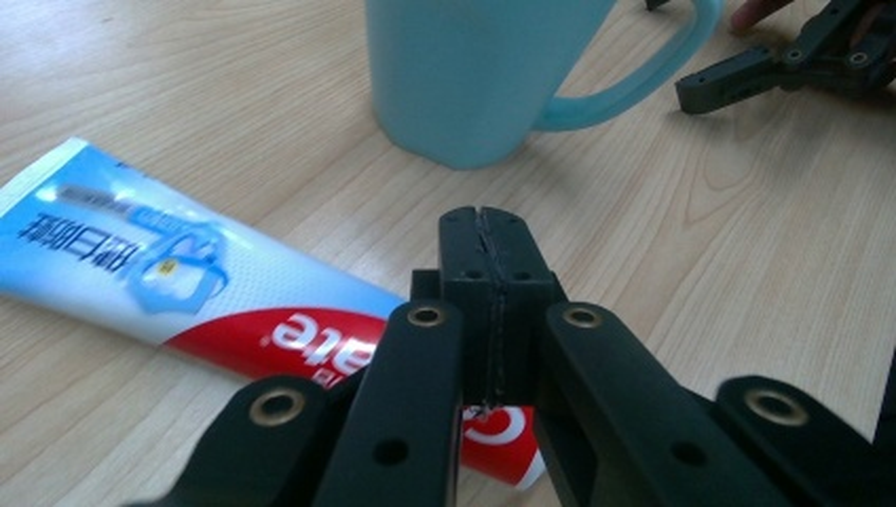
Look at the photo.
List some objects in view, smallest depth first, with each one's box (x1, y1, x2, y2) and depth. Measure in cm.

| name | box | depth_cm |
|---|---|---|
| toothpaste tube | [0, 139, 543, 488] | 13.8 |
| light blue mug | [366, 0, 721, 169] | 15.4 |

